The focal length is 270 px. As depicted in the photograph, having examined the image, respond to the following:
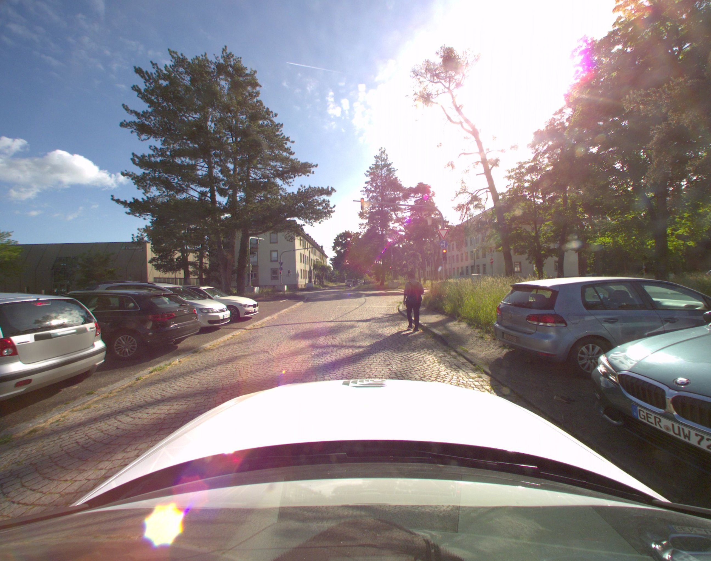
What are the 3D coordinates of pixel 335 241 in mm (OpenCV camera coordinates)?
(-5819, -8486, 60995)

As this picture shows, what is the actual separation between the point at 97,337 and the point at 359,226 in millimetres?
44888

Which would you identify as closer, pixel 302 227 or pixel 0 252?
pixel 302 227

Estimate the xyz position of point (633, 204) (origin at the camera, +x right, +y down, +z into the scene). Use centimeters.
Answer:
(1677, -451, 1634)

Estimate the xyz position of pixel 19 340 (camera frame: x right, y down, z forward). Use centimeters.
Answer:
(-420, 75, 327)

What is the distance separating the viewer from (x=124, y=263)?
51.0 m

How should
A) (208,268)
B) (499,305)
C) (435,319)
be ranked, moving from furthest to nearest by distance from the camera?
1. (208,268)
2. (435,319)
3. (499,305)

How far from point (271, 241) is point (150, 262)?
19953 mm

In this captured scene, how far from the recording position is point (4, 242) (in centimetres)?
2912

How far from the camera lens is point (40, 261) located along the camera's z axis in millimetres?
50466

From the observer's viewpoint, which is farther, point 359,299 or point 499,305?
point 359,299

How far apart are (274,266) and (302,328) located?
45586mm

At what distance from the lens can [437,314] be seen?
10.5 metres

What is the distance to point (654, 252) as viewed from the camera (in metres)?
16.3

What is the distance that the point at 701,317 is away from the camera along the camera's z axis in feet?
9.90

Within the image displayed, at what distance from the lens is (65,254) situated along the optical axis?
50.6 meters

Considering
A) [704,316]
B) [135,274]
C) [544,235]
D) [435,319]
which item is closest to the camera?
[704,316]

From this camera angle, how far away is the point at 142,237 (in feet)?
76.2

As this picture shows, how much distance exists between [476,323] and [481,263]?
5768cm

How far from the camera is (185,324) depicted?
622cm

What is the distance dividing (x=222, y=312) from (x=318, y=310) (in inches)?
217

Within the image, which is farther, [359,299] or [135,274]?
[135,274]

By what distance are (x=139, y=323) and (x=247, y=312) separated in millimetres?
5838
